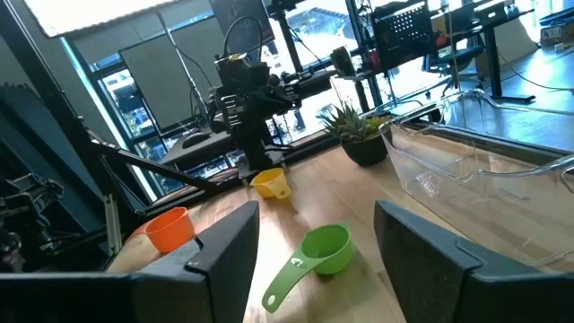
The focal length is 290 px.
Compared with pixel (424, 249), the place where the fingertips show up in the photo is higher.
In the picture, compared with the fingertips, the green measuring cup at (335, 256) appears lower.
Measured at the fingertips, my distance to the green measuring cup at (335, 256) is 24.3 cm.
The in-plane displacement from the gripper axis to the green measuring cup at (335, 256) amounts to 3.8 cm right and 16.1 cm down.
